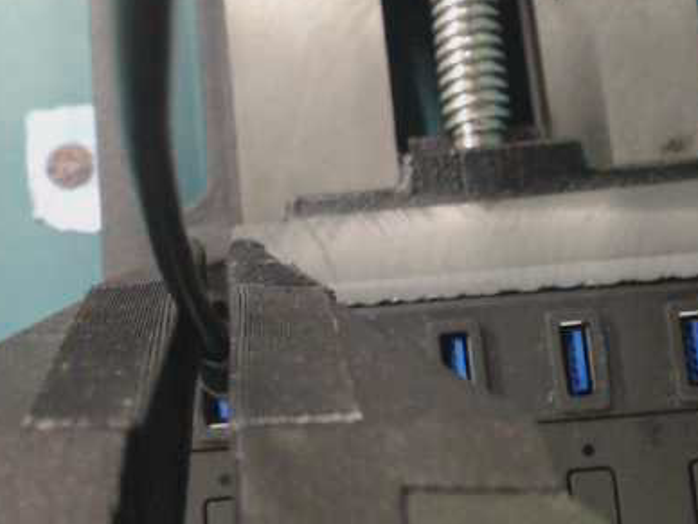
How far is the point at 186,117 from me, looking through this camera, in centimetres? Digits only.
26.9
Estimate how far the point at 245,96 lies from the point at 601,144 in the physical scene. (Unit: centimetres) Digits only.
7.3
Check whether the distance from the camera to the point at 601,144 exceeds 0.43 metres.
No
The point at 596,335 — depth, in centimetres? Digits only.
20.7
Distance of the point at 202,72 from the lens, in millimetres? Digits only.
264
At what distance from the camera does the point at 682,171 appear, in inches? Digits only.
8.7
